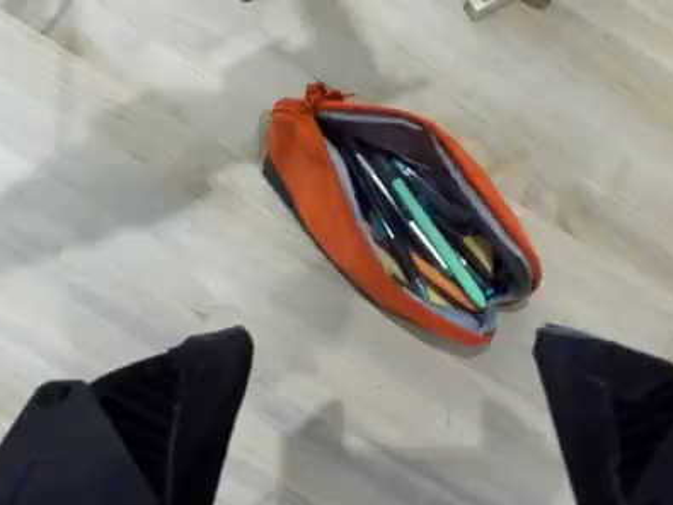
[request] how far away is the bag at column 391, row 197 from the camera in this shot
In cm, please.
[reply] The bag at column 391, row 197 appears at a camera distance of 45.5 centimeters.
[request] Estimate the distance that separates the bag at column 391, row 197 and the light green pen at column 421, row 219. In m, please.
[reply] The direct distance between the bag at column 391, row 197 and the light green pen at column 421, row 219 works out to 0.028 meters.
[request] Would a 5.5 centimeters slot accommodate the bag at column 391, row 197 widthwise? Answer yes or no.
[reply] no
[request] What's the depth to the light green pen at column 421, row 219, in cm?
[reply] From the lens, the light green pen at column 421, row 219 is about 45.3 centimeters away.
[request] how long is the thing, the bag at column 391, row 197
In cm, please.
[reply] End to end, the bag at column 391, row 197 spans about 20.5 centimeters.
